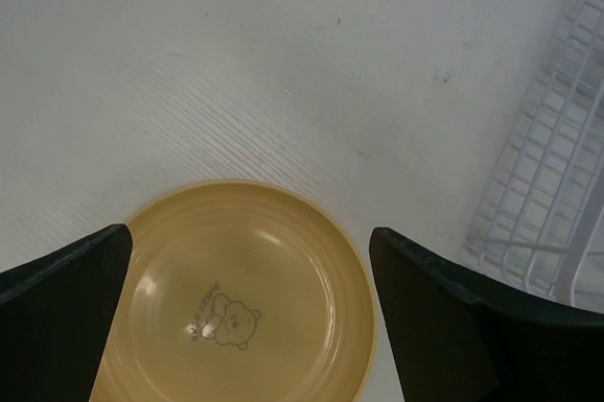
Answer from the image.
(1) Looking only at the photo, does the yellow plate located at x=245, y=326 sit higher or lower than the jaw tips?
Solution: Lower.
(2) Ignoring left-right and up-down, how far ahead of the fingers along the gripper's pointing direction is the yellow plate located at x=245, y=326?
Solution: 25 millimeters.
